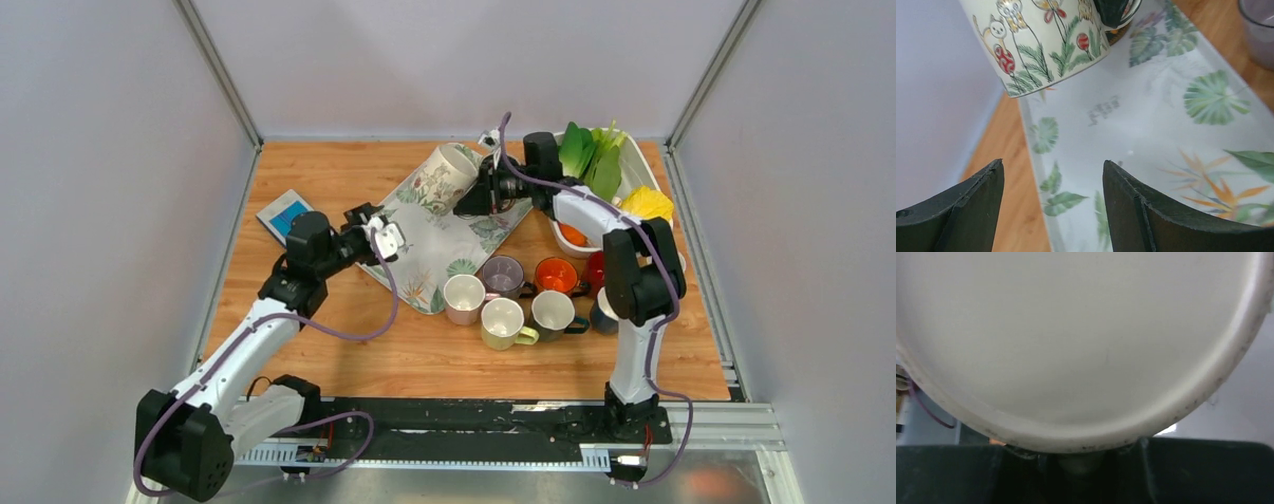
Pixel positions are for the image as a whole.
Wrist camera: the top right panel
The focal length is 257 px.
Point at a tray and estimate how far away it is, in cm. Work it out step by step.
Location: (1155, 128)
Edges: (1032, 163), (1254, 93)
Apparent size = sqrt((1254 - 1032)**2 + (163 - 93)**2) = 233 px
Actual size ~ 31.9 cm
Depth = focal length * actual size / apparent size = 257 * 31.9 / 233 = 35.2 cm
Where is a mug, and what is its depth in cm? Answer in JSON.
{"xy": [1048, 32], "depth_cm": 17.7}
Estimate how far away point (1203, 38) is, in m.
0.32
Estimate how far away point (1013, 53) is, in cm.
18.5
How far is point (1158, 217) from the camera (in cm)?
7.4
